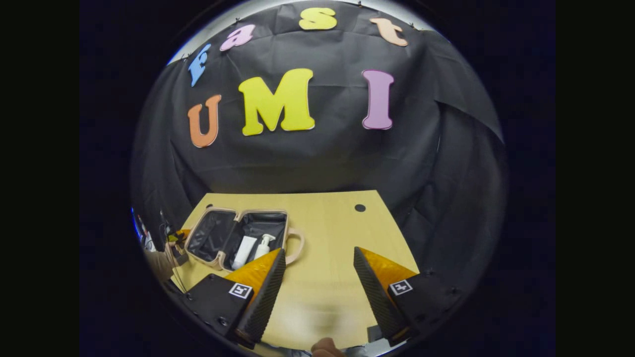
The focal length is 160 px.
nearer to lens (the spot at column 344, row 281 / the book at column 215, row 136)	No book in view.
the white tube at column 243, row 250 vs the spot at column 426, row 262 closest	The white tube at column 243, row 250.
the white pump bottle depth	0.518 meters.
